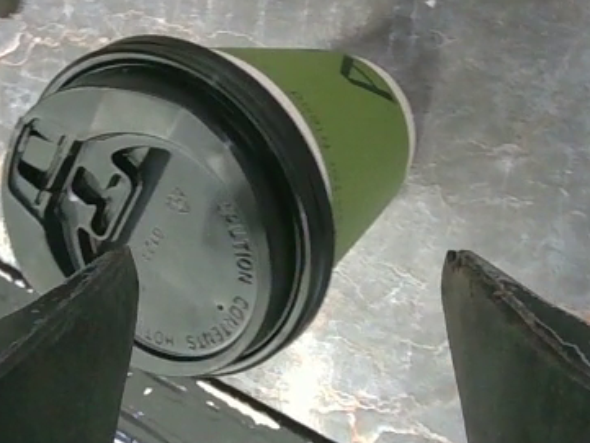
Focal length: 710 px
Could you estimate how far pixel <80, 352> is from the camera?
Answer: Estimated at 109 mm.
Between pixel <61, 59> and pixel <296, 107>, which is nearer the lens?
Answer: Looks like pixel <296, 107>.
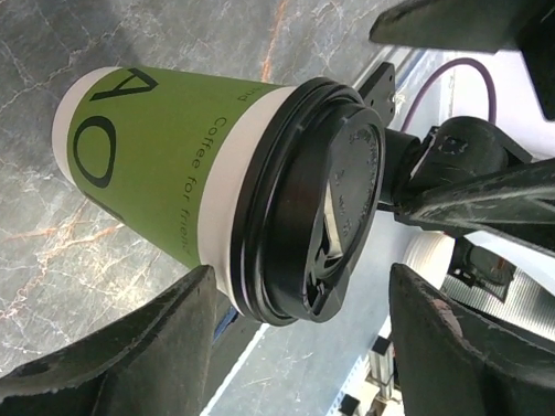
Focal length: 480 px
Could you estimate how far pixel <429, 243> is from the camera?
Answer: Estimated at 739 mm.
Between pixel <500, 411> and pixel <136, 355>, which is nearer the lens?
Answer: Looks like pixel <500, 411>.
